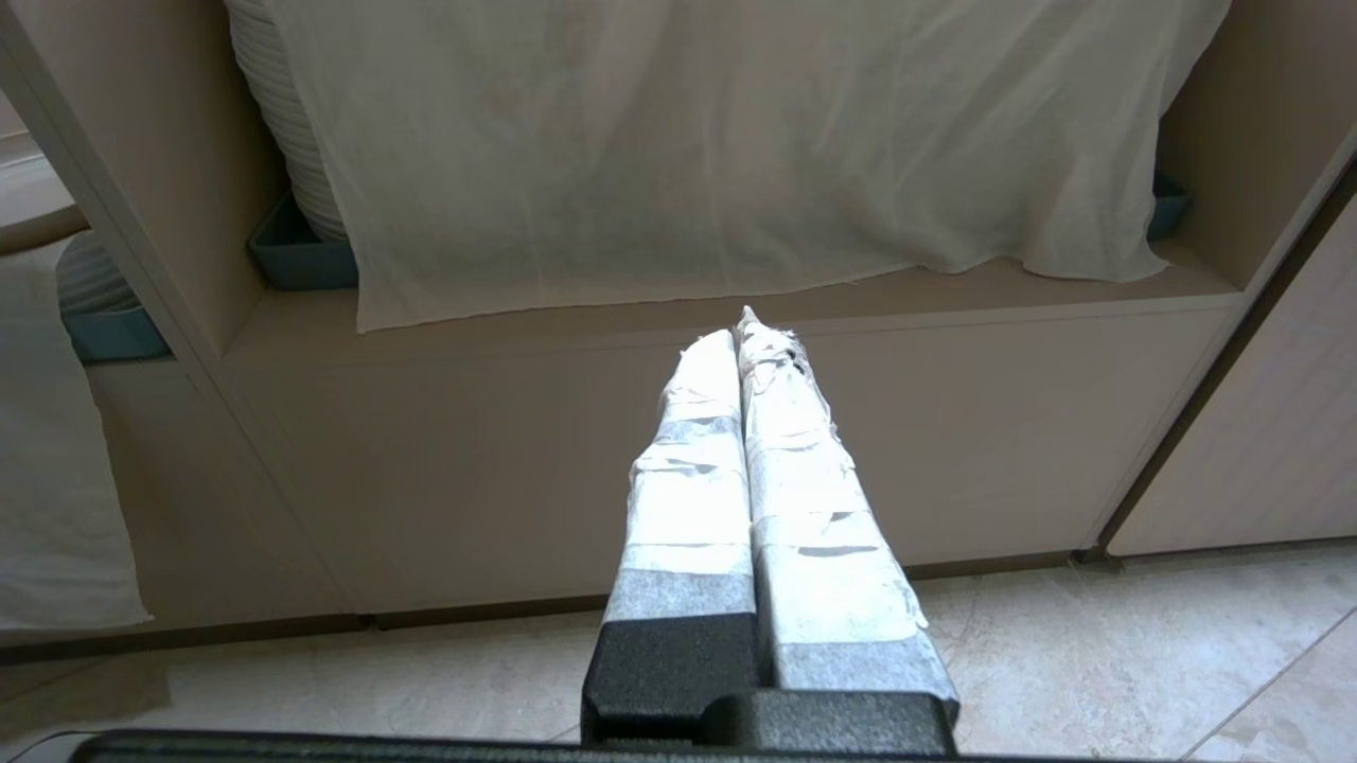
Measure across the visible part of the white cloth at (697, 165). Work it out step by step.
Physical span ≈ 64.5 cm
Endpoints: (325, 165), (1152, 165)
Span in the image = 1152 − 325 = 827 px
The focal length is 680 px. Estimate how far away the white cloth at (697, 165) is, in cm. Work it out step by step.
Depth = focal length × physical span ÷ span in the image = 680 × 64.5 ÷ 827 = 53.0 cm
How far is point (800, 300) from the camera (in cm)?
55.8
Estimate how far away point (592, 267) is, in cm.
56.2
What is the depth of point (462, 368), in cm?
54.0
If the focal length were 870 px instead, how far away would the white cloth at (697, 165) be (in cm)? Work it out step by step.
Depth = focal length × physical span ÷ span in the image = 870 × 64.5 ÷ 827 = 67.9 cm
